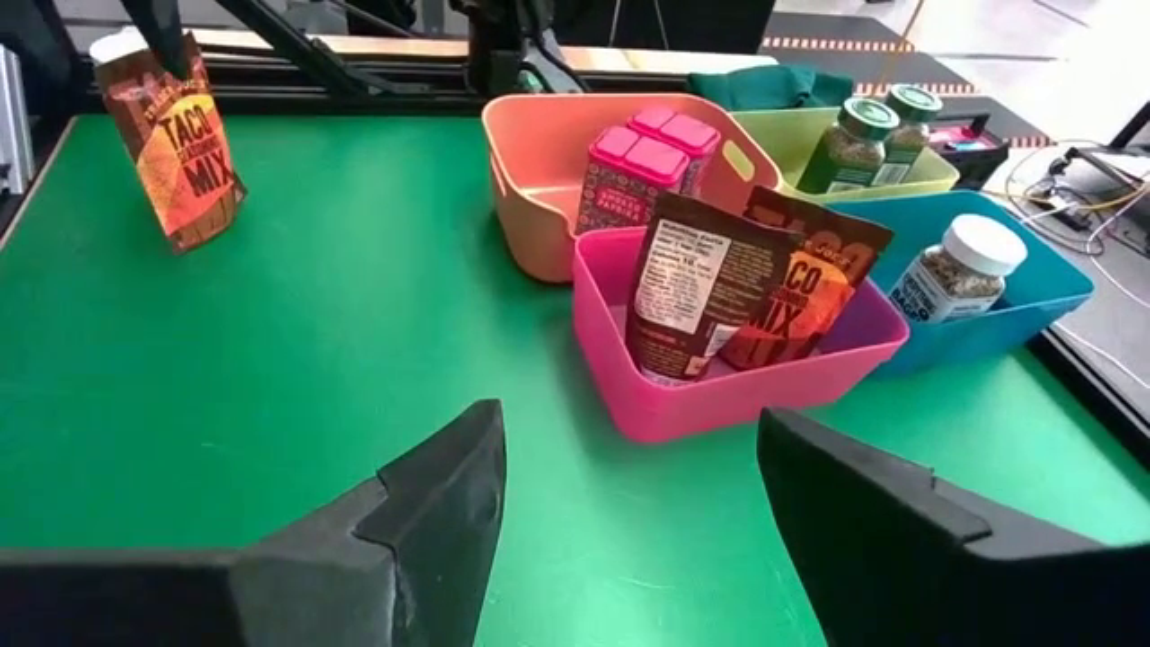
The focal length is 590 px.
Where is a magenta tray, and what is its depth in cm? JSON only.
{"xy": [791, 385], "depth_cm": 33.8}
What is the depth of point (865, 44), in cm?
353.2
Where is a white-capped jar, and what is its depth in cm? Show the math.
Pixel: (956, 268)
Endpoints: (934, 246), (992, 305)
Span in pixels = √((992 − 934)² + (305 − 246)²) = 83 px
Real span ≈ 5.3 cm
Depth = focal length × real span / span in pixels = 590 × 5.3 / 83 = 37.7 cm
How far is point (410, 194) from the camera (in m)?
0.474
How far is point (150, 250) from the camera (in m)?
0.389
